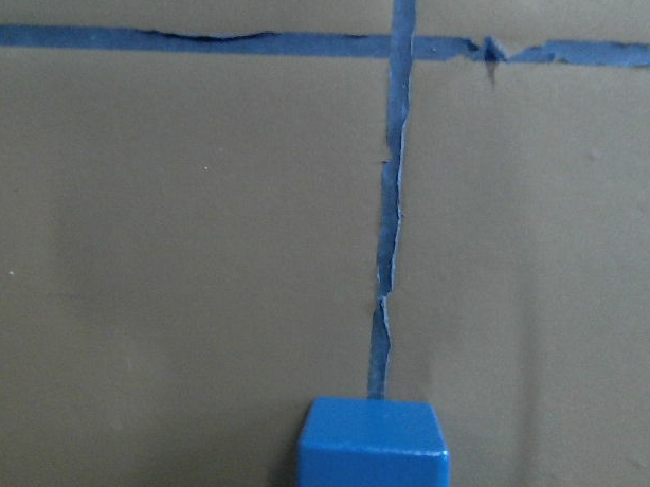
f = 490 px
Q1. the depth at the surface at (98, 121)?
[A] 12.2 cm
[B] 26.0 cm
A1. B

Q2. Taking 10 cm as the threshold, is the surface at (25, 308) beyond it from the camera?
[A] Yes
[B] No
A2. A

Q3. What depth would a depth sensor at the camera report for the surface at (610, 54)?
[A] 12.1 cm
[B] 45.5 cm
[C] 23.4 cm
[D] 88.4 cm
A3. C

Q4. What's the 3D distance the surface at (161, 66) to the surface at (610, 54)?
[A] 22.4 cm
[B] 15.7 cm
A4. A

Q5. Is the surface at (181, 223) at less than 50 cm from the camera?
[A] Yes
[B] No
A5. A

